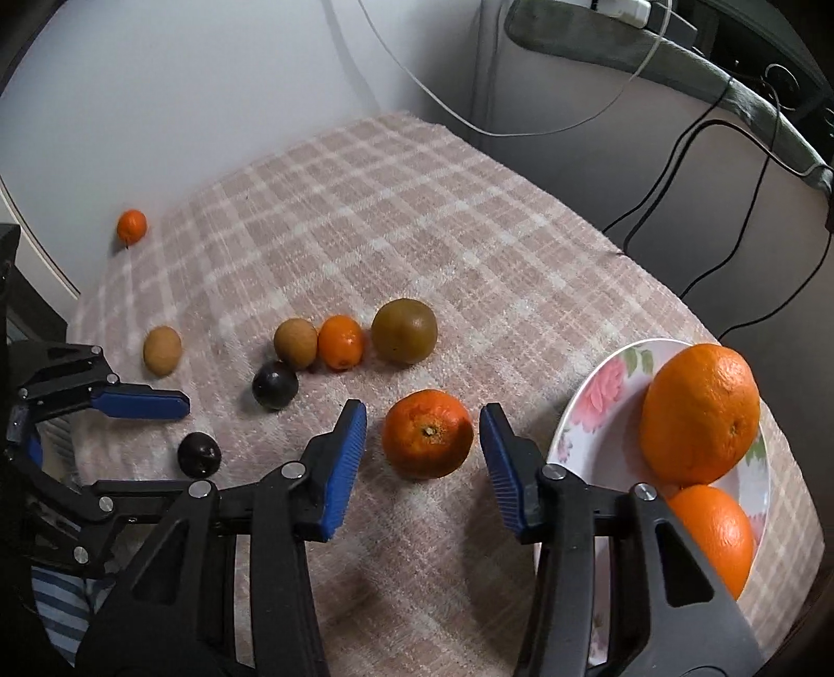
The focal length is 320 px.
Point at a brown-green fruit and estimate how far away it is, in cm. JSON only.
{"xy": [404, 330], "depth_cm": 15.2}
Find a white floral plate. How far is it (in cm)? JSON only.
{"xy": [595, 442], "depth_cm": 12.8}
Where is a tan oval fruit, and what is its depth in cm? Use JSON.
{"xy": [163, 346], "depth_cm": 14.4}
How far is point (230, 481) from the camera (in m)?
0.13
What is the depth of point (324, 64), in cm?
25.2
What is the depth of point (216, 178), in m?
0.27
